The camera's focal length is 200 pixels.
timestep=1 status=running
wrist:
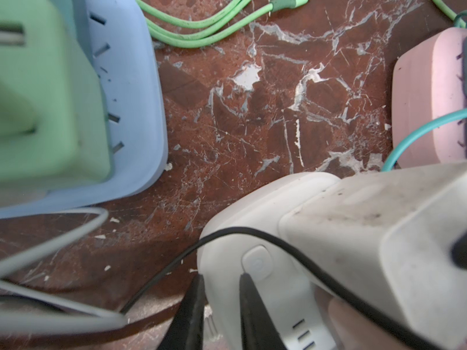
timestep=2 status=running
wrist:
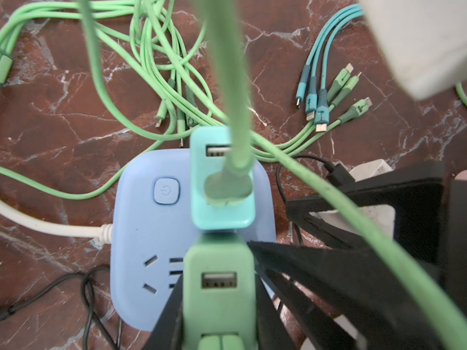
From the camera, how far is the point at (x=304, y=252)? about 82 mm
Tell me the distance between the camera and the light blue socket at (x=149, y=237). about 112 mm
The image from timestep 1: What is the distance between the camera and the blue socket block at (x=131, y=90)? about 88 mm
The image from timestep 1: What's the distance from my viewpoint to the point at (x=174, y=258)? about 115 mm
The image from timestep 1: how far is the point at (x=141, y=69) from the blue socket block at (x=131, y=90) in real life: about 11 mm
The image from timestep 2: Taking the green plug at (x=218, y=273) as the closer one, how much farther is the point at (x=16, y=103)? about 75 mm
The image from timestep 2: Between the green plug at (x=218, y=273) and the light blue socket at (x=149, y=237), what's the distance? about 61 mm
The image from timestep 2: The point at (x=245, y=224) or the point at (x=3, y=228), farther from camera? the point at (x=3, y=228)
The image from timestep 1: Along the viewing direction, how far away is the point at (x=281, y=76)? about 141 mm
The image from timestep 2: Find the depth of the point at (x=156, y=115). about 152 mm
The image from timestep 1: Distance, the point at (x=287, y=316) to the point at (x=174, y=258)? about 67 mm
